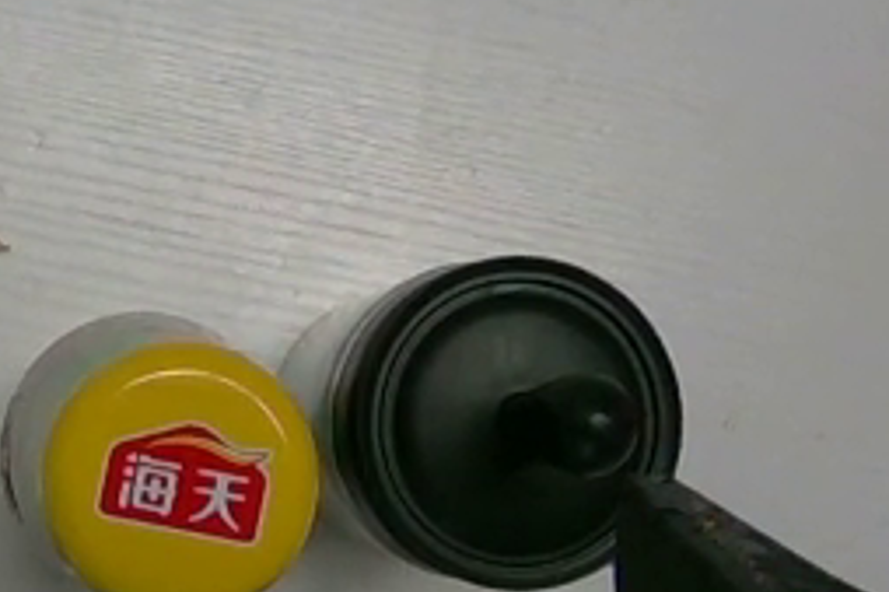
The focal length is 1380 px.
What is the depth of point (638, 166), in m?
0.367
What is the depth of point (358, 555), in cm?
35.1
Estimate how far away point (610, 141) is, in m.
0.366
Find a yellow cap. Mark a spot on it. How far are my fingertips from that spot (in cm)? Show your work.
Where the fingertips would meet: pixel (228, 504), depth ≈ 14.9 cm
Yellow cap: pixel (183, 467), depth ≈ 16.0 cm
Forward = object depth − fingertip depth = 16.0 − 14.9 = 1.1 cm
Right of the fingertips ≈ -0.6 cm
Down from the fingertips ≈ -0.3 cm
Straight-line distance = √(forward² + right² + down²) = √(1.1² + (-0.6)² + (-0.3)²) = 1.3 cm
